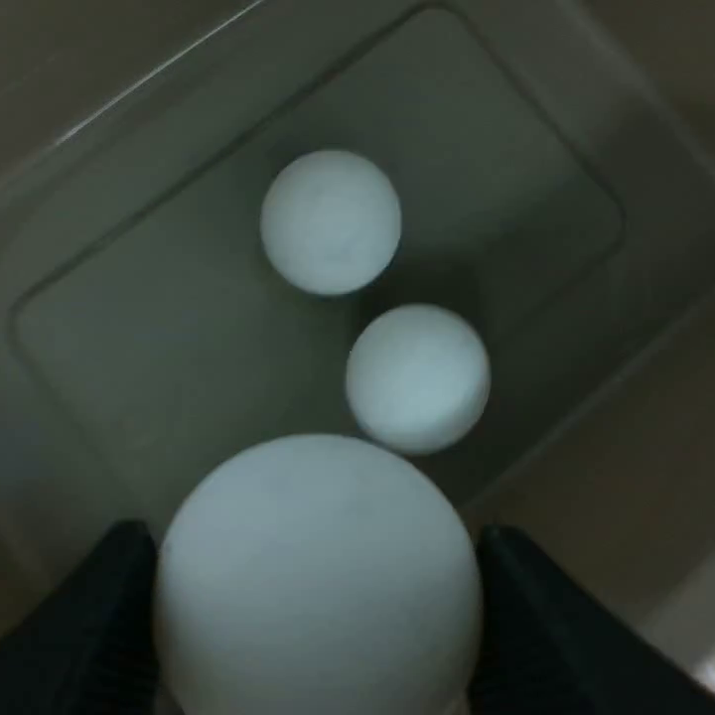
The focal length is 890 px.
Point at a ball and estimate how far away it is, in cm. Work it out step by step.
Position in the image: (321, 592)
Edge pixels: (157, 574), (478, 574)
Apparent size = 478 - 157 = 321 px
Physical size ≈ 3.5 cm
Distance from the camera = focal length × physical size / apparent size = 890 × 3.5 / 321 = 9.7 cm
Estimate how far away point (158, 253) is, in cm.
26.7
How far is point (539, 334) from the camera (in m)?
0.27
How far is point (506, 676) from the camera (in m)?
0.10
